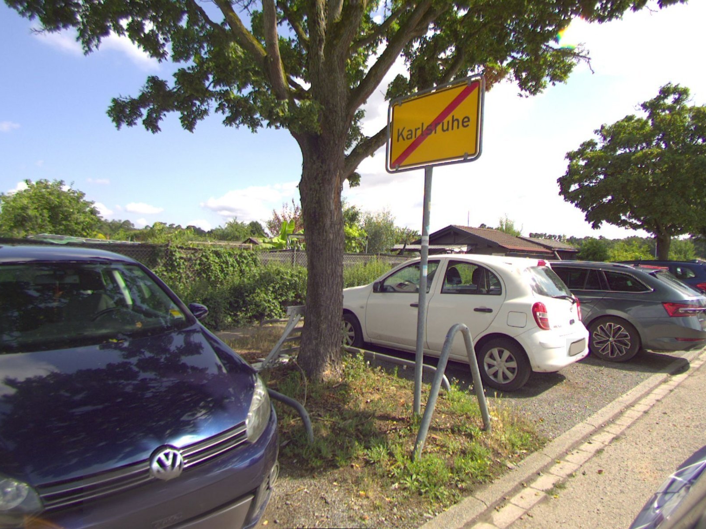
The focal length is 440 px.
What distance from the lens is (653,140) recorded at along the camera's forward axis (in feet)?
51.4

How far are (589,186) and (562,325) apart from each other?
11160 millimetres

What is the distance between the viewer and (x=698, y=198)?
14.2m

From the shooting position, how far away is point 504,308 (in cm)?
516

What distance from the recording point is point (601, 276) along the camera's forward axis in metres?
7.20

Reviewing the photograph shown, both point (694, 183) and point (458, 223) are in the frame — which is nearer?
point (694, 183)

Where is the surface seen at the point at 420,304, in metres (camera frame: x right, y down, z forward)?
(0.90, 0.51, 5.90)

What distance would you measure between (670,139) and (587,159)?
229 cm

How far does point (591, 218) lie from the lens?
1471cm

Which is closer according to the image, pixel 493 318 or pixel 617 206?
pixel 493 318

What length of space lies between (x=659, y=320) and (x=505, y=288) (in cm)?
294

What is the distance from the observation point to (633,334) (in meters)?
6.73

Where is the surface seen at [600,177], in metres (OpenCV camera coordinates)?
(8.72, -2.97, 15.88)

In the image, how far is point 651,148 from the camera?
13.1 meters

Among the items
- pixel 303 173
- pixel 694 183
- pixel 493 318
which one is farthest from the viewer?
pixel 694 183

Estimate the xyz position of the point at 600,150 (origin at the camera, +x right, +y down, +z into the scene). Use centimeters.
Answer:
(773, -342, 1402)

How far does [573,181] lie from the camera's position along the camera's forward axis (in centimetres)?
1562

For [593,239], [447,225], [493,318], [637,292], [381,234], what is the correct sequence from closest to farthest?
[493,318]
[637,292]
[381,234]
[447,225]
[593,239]

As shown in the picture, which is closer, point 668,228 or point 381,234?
point 668,228

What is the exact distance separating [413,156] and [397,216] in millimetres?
17537

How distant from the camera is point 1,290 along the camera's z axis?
3.08 m

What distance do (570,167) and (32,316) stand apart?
15746mm

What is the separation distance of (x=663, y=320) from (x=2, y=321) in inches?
316
